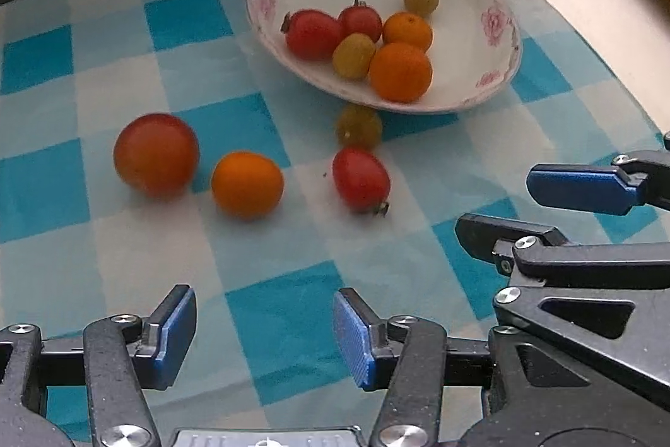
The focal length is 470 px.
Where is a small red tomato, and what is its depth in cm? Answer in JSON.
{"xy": [361, 180], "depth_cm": 23.0}
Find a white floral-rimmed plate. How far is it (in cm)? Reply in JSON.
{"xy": [474, 54], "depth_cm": 29.3}
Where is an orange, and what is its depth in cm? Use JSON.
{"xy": [400, 74], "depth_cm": 25.6}
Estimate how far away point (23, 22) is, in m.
0.321
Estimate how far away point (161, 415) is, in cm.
18.8
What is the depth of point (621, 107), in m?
0.289
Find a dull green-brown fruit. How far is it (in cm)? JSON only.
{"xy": [358, 125], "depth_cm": 25.0}
